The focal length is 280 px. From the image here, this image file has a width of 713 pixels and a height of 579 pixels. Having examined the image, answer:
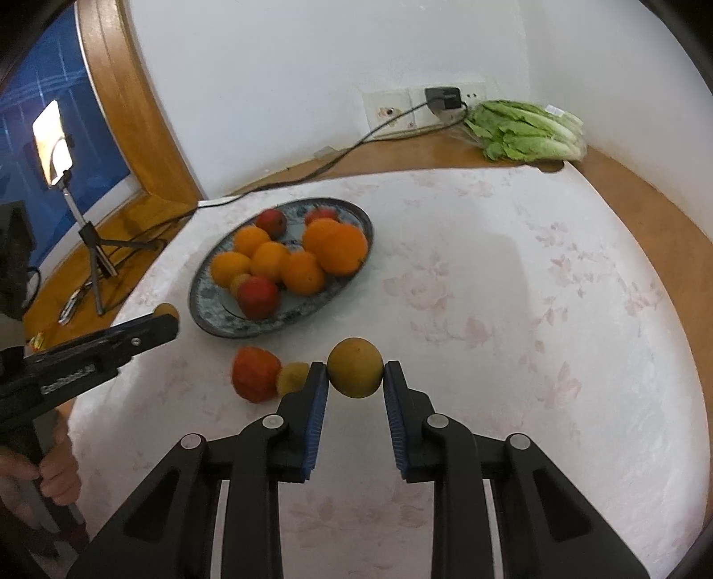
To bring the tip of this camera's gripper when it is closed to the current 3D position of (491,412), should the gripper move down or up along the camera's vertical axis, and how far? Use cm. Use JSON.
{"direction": "down", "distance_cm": 2.4}

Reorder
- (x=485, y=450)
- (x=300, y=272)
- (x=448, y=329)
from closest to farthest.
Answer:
(x=485, y=450), (x=448, y=329), (x=300, y=272)

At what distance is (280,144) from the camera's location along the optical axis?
1.357ft

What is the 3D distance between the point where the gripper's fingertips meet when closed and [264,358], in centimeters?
6.1

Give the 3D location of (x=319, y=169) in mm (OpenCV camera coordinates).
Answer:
(-59, -203, 391)

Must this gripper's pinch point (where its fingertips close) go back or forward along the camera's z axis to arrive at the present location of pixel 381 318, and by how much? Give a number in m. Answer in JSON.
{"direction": "forward", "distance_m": 0.053}

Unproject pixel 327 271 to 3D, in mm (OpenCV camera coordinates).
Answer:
(-20, -19, 185)

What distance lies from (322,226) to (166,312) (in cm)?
13.3

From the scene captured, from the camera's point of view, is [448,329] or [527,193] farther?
[527,193]

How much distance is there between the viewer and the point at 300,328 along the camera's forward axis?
0.627 feet

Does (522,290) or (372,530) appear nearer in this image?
(372,530)

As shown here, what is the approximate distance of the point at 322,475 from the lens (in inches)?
4.80

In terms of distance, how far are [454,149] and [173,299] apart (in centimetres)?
43.0

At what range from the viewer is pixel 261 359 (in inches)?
5.98

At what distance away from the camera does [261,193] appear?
0.384m

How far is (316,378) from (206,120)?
468mm

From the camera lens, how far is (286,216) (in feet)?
0.921

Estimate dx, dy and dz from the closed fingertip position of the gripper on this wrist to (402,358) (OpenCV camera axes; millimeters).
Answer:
(26, -1, 30)

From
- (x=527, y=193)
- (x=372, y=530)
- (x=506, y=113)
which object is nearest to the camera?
(x=372, y=530)

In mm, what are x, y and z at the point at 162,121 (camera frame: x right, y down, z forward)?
(-323, -295, 296)

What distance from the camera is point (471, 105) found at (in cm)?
33.4

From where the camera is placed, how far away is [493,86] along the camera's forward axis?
39.6 cm

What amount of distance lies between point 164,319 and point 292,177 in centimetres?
33.2

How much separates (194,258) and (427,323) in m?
0.286

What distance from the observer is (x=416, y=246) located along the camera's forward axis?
22.1 centimetres

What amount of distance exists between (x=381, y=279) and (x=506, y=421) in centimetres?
13.2

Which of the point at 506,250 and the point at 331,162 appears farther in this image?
the point at 331,162
